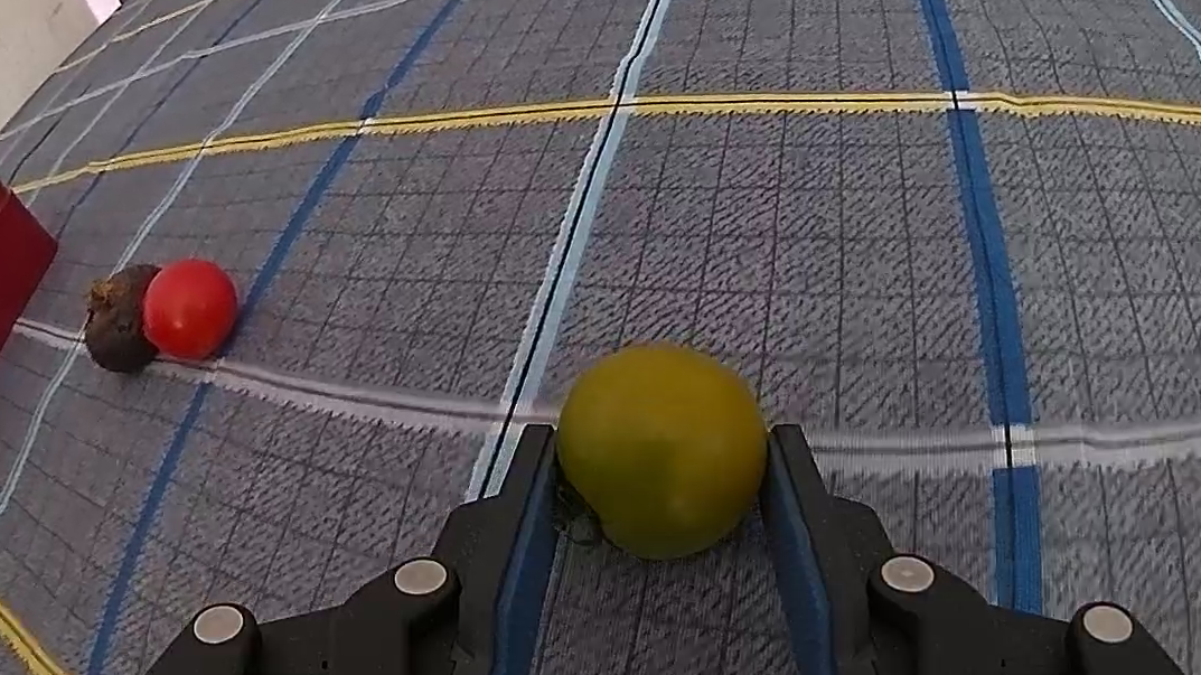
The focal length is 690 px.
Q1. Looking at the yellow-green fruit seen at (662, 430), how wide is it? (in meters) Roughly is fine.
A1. Best guess: 0.03 meters.

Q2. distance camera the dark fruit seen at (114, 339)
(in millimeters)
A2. It's about 171 millimeters away.

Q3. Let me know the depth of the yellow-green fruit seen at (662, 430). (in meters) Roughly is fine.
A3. About 0.11 meters from the camera.

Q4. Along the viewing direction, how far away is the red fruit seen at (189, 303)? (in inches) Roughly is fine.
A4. It's 7 inches away.

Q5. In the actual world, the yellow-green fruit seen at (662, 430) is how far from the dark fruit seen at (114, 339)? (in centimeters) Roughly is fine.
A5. They're about 19 centimeters apart.

